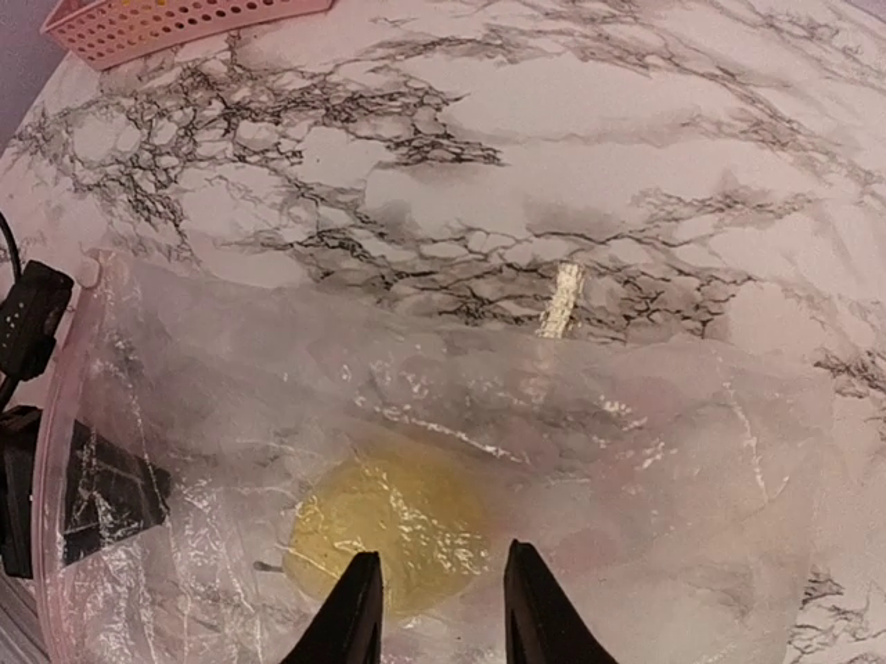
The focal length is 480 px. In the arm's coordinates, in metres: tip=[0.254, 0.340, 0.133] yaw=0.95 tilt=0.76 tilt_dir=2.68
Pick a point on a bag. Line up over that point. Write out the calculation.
Bag: pixel (241, 436)
Spot straight below the gripper: (475, 513)
Offset right in the image ≈ -0.122 m
Offset up in the image ≈ 0.035 m
Image right, in the arm's axes = (cos(yaw), sin(yaw)) = (cos(0.95), sin(0.95)) = (0.582, 0.813)
Image up, in the arm's axes = (-sin(yaw), cos(yaw)) = (-0.813, 0.582)
Move = offset right × image right + offset up × image up = -0.122 × (0.582, 0.813) + 0.035 × (-0.813, 0.582) = (-0.099, -0.079) m
New position = tip + move = (0.254, 0.340) + (-0.099, -0.079) = (0.155, 0.261) m
Length of the move = √((-0.099)² + (-0.079)²) = 0.127 m
Lined up before moving (within 0.02 m)? 0.127 ≥ 0.02, so no
